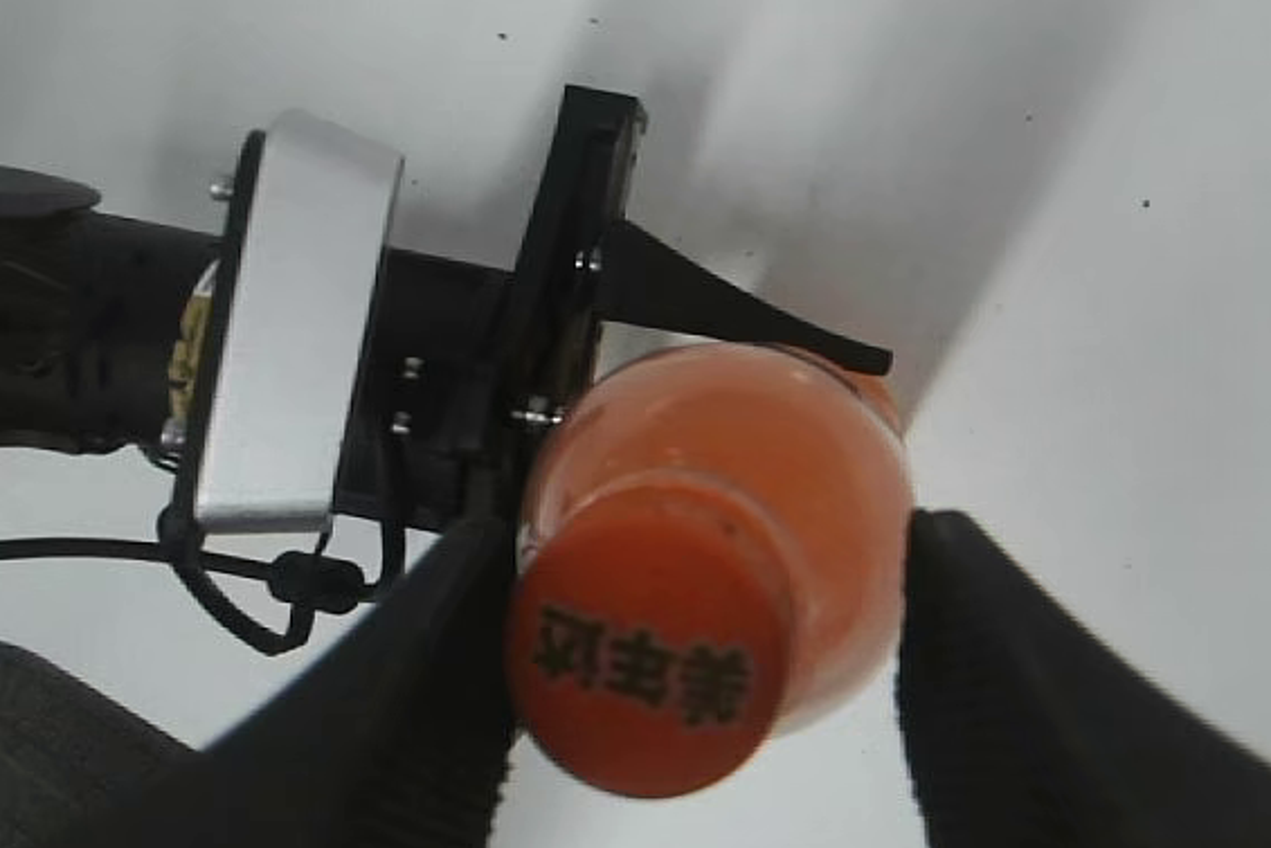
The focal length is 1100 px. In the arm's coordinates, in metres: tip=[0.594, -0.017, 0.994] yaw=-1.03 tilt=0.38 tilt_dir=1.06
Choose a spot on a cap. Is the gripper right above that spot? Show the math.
Cap: pixel (655, 646)
Spot straight below the gripper: (712, 602)
Offset right in the image: about -0.003 m
Offset up in the image: about 0.002 m
Image right, in the arm's axes = (cos(yaw), sin(yaw)) = (cos(-1.03), sin(-1.03)) = (0.515, -0.857)
Image up, in the arm's axes = (-sin(yaw), cos(yaw)) = (0.857, 0.515)
Move = offset right * image right + offset up * image up = -0.003 * (0.515, -0.857) + 0.002 * (0.857, 0.515) = (0.000, 0.004) m
New position = tip + move = (0.594, -0.017) + (0.000, 0.004) = (0.594, -0.013) m
Length of the move = sqrt(0.000^2 + 0.004^2) = 0.004 m
Lined up (within 0.02 m)? 0.004 < 0.02, so yes
